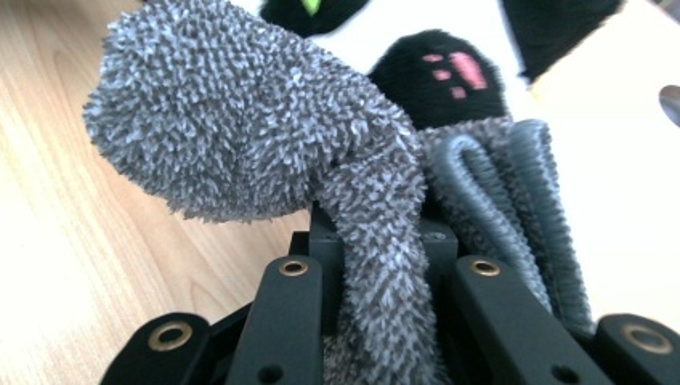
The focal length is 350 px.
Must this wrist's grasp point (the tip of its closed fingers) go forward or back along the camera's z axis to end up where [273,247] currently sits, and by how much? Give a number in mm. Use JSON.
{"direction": "forward", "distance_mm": 89}

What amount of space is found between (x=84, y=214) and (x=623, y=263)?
1.091 feet

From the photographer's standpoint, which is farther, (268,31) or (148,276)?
(148,276)

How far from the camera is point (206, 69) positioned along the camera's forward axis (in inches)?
3.40

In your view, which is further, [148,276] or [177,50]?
[148,276]

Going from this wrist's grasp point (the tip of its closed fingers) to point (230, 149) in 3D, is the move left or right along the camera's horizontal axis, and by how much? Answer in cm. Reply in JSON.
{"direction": "left", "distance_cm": 3.7}

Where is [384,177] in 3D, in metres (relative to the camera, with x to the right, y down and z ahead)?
(0.011, -0.004, 0.082)

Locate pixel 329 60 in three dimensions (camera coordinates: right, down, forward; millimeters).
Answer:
(-2, -34, 89)

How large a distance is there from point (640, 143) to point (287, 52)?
0.988 ft

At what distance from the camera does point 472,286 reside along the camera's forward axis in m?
0.067

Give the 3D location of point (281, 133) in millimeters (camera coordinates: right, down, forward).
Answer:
(-14, -15, 87)

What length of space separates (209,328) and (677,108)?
38.5cm

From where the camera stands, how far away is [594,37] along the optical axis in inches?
11.88

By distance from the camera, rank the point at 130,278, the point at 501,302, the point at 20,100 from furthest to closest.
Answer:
the point at 20,100
the point at 130,278
the point at 501,302

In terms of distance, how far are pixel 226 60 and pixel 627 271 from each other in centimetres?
26.8

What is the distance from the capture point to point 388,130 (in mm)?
85

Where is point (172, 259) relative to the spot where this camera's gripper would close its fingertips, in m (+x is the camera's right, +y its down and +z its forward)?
(-0.101, 0.028, 0.080)

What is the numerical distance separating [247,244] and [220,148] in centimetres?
11.8

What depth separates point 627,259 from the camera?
226 mm

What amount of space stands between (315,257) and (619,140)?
291 mm

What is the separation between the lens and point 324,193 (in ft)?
0.288

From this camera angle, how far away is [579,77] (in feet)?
0.923

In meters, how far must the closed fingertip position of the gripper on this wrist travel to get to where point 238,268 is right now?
0.111

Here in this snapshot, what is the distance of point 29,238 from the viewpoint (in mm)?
187

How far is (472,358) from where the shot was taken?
6.3cm

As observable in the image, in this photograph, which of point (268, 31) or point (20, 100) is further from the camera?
point (20, 100)

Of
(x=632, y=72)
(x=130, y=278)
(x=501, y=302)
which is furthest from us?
(x=632, y=72)
